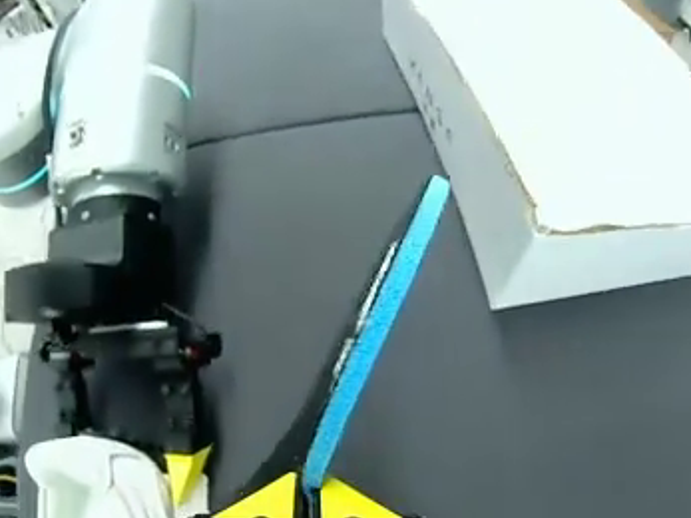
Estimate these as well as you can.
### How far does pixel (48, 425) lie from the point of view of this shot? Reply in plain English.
I'd say 10.7 inches.

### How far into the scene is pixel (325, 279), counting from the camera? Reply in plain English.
Its depth is about 12.5 inches.

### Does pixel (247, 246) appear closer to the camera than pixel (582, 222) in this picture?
nope

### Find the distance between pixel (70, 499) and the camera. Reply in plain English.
Depth: 6.8 inches.

